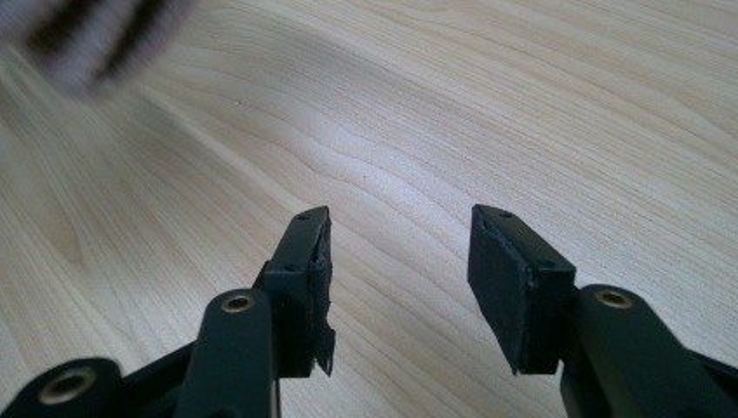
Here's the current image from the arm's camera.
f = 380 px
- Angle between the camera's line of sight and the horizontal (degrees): 62
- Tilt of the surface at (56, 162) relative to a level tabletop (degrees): 0
